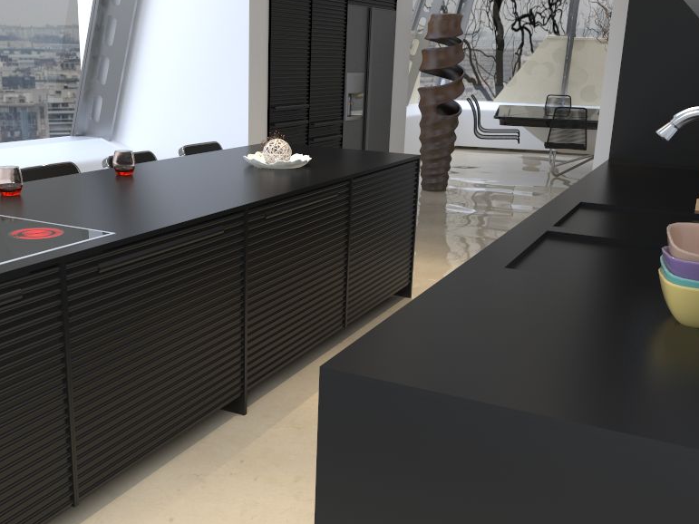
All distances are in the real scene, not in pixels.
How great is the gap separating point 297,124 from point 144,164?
243 centimetres

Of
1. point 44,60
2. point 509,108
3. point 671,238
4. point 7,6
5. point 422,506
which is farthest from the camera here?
point 509,108

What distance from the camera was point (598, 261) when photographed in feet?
7.84

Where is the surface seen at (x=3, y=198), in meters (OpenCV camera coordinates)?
(-1.27, -0.23, 2.89)

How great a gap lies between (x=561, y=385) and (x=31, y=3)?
4.99 metres

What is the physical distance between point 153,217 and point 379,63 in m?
5.08

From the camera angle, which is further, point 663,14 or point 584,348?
point 663,14

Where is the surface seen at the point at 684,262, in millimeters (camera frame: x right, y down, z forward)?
(689, 2, 1702)

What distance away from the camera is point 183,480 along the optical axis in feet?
8.76

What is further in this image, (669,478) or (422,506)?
(422,506)

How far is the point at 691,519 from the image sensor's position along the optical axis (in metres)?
1.23

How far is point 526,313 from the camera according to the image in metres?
1.81

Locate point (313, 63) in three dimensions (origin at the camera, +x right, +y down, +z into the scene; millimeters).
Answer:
(-286, -1557, 6321)

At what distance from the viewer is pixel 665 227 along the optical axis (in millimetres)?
2935

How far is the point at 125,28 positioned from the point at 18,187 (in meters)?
3.20

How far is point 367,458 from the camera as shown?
1.45m

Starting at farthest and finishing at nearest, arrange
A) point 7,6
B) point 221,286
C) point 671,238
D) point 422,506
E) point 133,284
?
point 7,6 → point 221,286 → point 133,284 → point 671,238 → point 422,506

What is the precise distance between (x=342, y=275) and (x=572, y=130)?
6.45 m

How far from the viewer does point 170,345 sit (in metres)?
2.66

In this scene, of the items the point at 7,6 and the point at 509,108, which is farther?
the point at 509,108

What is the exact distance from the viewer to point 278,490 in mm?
2643

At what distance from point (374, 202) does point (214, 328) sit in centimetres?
149

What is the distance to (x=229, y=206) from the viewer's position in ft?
9.57
